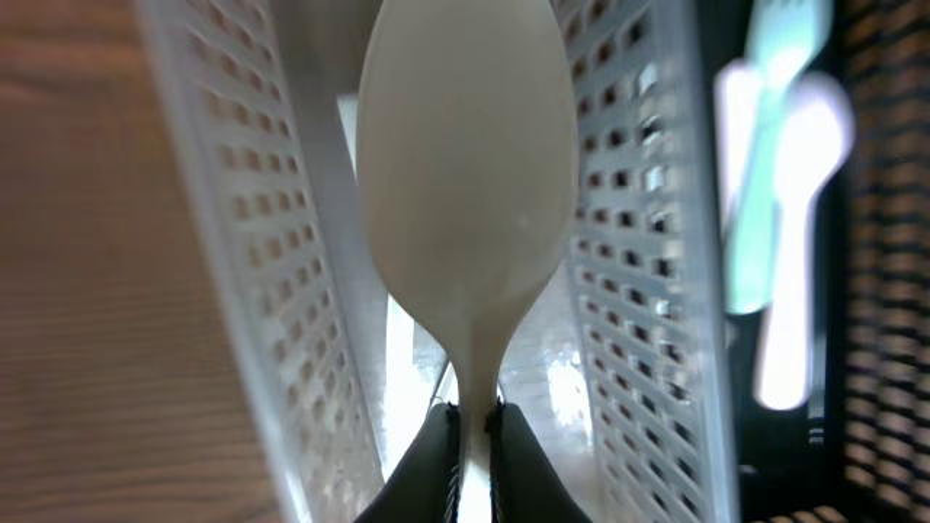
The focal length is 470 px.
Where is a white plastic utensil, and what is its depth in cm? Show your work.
Pixel: (818, 131)
Endpoints: (769, 407), (827, 76)
Size in the image = √((827 − 769)² + (407 − 76)²) = 336 px
True size ≈ 15.6 cm
Distance = focal length × true size / size in the image = 470 × 15.6 / 336 = 21.8 cm
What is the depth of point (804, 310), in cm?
22.5
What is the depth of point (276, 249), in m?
0.189
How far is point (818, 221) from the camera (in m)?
0.216
